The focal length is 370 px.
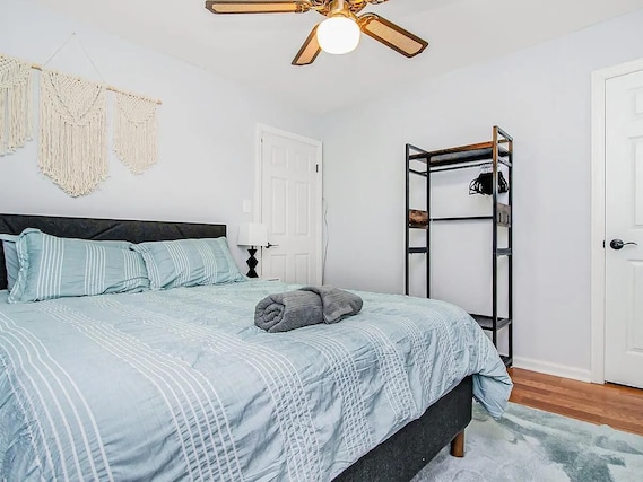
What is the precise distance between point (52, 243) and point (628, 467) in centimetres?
304

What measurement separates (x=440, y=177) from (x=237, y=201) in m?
1.91

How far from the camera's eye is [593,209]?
8.33 feet

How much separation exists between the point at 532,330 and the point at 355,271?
5.85 ft

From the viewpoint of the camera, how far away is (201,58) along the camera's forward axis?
307 cm

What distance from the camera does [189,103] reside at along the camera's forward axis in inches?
125

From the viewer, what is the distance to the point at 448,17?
2.46 metres

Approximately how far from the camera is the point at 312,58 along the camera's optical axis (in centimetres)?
224

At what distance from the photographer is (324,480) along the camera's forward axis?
89cm

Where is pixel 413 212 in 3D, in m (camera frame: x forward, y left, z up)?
(3.08, -0.78, 0.24)

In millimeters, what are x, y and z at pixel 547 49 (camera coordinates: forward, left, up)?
(2748, -1729, 1468)

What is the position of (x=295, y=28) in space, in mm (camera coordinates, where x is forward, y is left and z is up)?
(2612, 181, 1505)

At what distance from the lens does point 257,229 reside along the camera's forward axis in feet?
10.9

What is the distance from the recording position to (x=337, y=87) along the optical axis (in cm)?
360

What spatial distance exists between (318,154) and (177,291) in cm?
260

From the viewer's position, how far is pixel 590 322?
8.41ft

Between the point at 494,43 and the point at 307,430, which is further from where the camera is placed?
the point at 494,43

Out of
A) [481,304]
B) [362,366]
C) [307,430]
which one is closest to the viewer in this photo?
[307,430]

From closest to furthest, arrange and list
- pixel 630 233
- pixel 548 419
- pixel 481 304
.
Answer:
pixel 548 419 → pixel 630 233 → pixel 481 304

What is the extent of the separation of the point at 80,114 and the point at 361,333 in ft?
8.29

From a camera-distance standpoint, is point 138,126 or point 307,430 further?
point 138,126

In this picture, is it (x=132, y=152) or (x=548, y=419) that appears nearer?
(x=548, y=419)

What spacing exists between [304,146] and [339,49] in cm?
239
